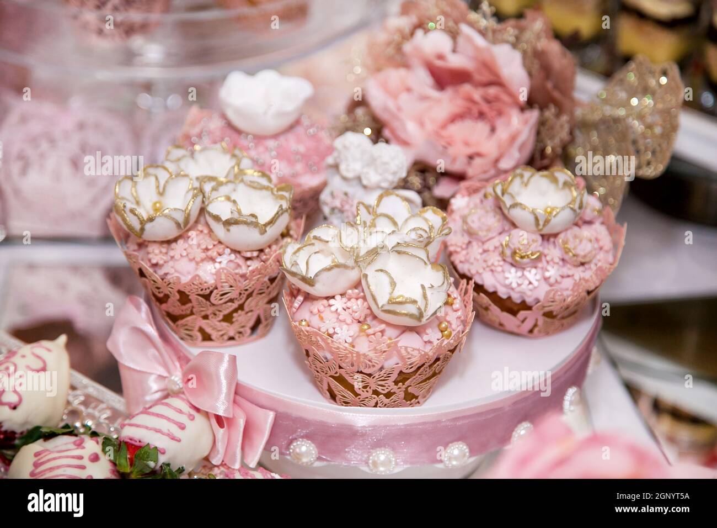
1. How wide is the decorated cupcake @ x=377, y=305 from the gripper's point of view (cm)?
7.6 centimeters
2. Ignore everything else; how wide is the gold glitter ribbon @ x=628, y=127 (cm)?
4.8 centimeters
